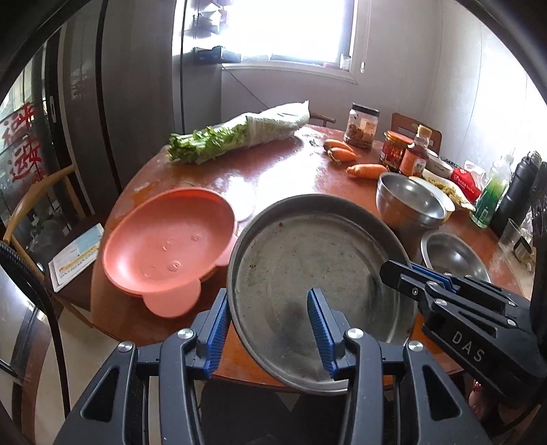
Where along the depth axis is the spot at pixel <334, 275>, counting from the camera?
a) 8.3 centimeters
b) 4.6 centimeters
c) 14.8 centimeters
c

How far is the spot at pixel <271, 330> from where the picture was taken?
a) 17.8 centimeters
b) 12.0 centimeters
b

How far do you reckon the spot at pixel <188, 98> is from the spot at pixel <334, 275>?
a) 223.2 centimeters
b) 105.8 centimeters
b

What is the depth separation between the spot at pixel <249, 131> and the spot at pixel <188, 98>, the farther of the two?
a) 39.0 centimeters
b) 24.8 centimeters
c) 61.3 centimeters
a

